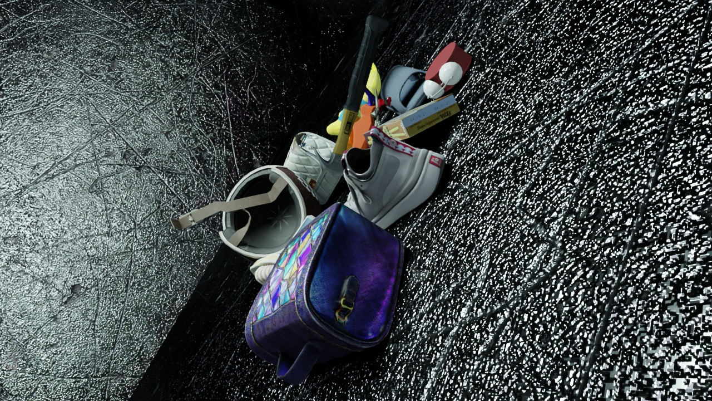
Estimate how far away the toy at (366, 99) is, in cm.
142.5
